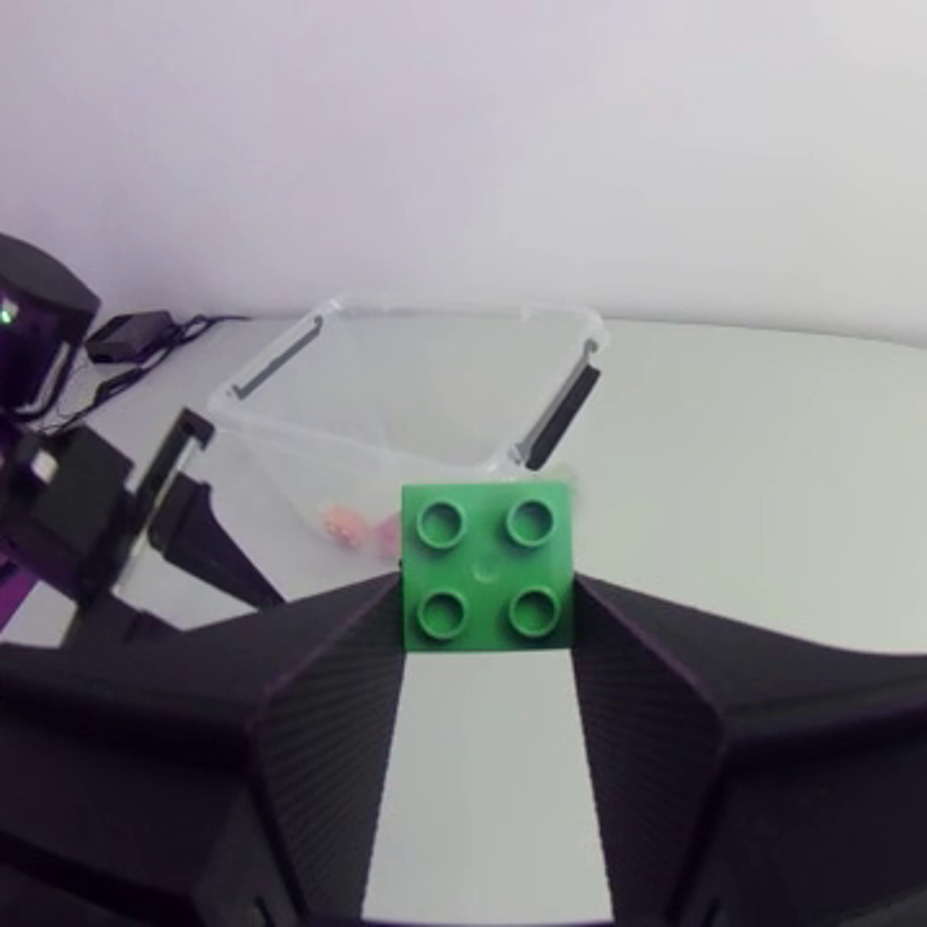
<question>Please state how far the container located at (408, 390) has to travel left/right, up/down and forward/back, in directions relative to the camera, to get to the green brick located at (487, 529).
(A) 0.085 metres right / 0.061 metres up / 0.458 metres back (B) 0.085 metres left / 0.061 metres down / 0.458 metres back (C) 0.085 metres left / 0.061 metres up / 0.458 metres back (D) 0.085 metres right / 0.061 metres down / 0.458 metres back</question>
<answer>(D)</answer>
<question>Fingers open to 0.07 metres. Is the green brick located at (487, 529) narrow enough for them?
(A) No (B) Yes</question>
<answer>(B)</answer>
